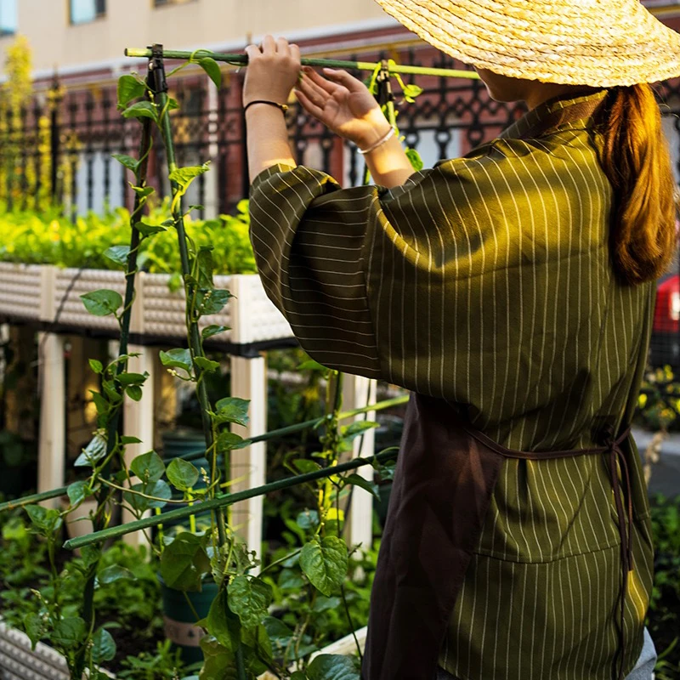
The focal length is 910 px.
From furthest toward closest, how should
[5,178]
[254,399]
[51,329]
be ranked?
[5,178] > [51,329] > [254,399]

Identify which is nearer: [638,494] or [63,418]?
[638,494]

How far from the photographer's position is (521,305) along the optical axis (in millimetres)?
1161

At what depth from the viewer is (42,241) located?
360 centimetres

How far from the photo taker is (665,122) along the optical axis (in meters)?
1.44

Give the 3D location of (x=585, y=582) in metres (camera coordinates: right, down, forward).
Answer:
(0.34, 0.34, 1.28)

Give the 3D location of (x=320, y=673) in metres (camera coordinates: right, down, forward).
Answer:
(-0.03, 0.60, 1.64)

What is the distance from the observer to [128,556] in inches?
123

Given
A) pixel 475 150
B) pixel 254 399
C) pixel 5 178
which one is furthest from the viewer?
pixel 5 178

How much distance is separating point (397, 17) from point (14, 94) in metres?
8.98

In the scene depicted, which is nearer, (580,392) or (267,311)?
(580,392)

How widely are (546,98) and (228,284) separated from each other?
5.20 ft

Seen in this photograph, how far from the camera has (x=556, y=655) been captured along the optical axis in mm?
1258

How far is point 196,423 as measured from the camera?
3834mm

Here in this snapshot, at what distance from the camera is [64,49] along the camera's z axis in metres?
15.5

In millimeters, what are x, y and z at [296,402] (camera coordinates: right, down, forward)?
(-180, 257, 3758)

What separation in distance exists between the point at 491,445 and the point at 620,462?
0.29 metres

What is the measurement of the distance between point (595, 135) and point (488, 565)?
596 mm

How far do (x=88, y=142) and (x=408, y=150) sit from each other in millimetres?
4280

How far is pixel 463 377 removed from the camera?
3.84ft

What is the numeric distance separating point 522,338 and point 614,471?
12.8 inches

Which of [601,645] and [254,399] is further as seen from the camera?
[254,399]

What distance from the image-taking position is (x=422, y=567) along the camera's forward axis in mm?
1256
